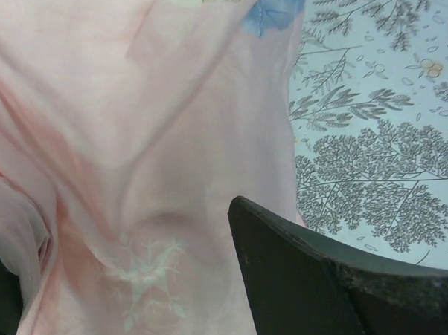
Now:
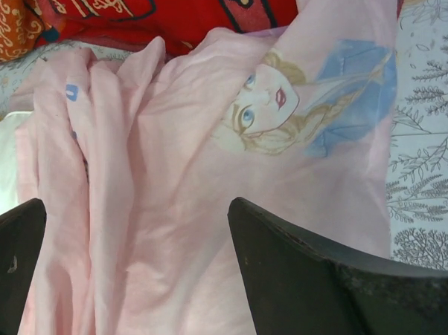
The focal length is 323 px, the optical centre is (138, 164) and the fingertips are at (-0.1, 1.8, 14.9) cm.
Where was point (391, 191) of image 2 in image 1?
[306, 104]
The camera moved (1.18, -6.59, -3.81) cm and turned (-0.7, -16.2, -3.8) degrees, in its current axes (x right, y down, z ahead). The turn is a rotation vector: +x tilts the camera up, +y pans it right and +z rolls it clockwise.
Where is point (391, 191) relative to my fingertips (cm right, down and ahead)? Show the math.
Same point in image 1: (306, 104)
Lens distortion: small
Corrected for the turn = (306, 104) rotated by (0.7, 16.2, 3.8) degrees = (452, 103)
Disparity in y = 103 - 191 = -88 px
Pixels from centre = 103 - 164 = -61 px
Depth = (focal length * move down - pixels from centre * move ahead) / disparity = (323 * (-6.59) - (-61) * (-3.81)) / (-88) = (-2128.57 - 232.41) / (-88) = -2360.98 / (-88) = 26.8 cm
Right of the camera ≈ 21.3 cm
Down from the camera ≈ 2.2 cm
From the fingertips = (right, down, depth) - fingertips = (21.3, 2.2, 26.8) - (-0.1, 1.8, 14.9) = (21.4, 0.4, 11.9) cm
Is that point where the fingertips would close? no
